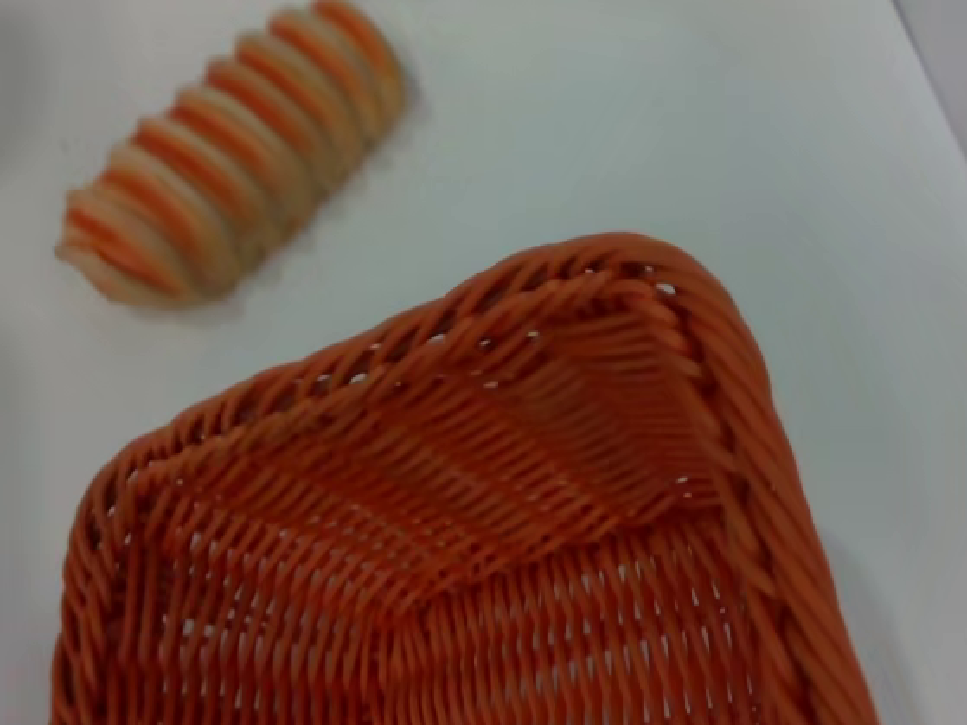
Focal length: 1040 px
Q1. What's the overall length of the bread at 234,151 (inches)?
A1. 5.4 inches.

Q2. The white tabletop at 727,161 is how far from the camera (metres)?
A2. 0.420 metres.

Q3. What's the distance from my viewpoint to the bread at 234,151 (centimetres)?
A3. 36.6 centimetres.

